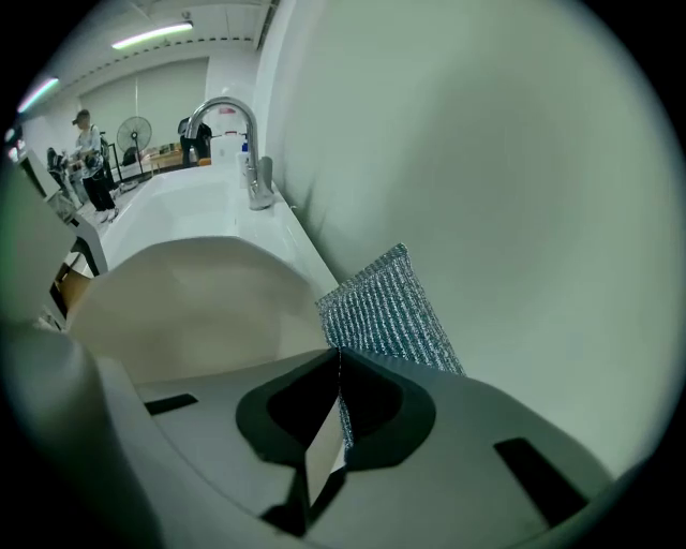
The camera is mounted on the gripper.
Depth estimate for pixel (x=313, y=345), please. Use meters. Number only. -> 0.158
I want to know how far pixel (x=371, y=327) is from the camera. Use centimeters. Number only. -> 11.1
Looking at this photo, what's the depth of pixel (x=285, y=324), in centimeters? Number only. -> 18.3
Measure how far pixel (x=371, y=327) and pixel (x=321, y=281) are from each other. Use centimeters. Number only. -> 12.5
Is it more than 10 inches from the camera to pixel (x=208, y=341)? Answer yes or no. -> no
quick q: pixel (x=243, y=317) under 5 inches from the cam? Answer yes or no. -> no
